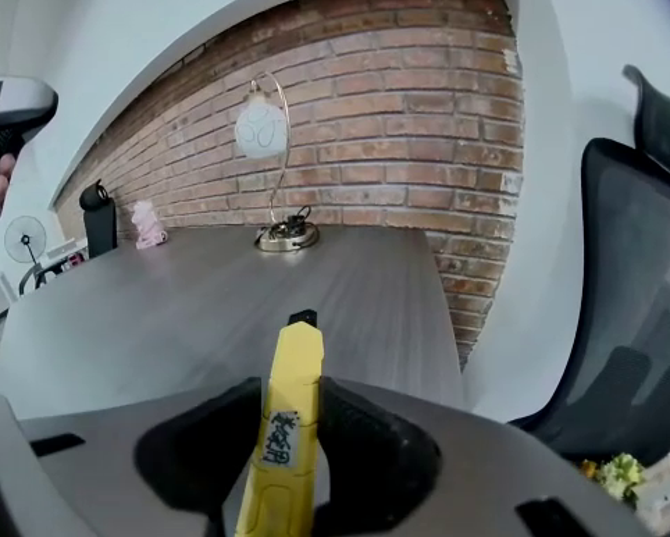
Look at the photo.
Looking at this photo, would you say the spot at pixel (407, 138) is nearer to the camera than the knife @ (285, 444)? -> No
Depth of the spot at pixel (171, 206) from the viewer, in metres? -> 0.779
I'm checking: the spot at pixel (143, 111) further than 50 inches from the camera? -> No
